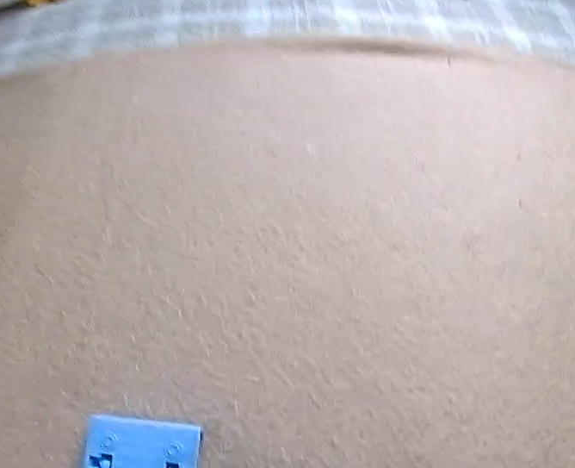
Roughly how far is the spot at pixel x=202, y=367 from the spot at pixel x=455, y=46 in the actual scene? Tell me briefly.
Straight line: 208 mm.

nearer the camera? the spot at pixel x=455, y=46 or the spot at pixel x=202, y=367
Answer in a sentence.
That's the spot at pixel x=202, y=367.

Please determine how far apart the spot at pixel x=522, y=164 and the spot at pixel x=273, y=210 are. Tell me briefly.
roughly 113 mm

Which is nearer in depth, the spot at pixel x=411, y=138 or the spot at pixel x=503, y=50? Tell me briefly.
The spot at pixel x=411, y=138, I think.

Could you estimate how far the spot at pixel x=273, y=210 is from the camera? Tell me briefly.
205 mm or so.

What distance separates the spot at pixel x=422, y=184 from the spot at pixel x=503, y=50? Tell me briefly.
Estimated: 117 mm.

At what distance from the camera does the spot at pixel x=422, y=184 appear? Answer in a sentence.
The camera is 211 mm from the spot at pixel x=422, y=184.

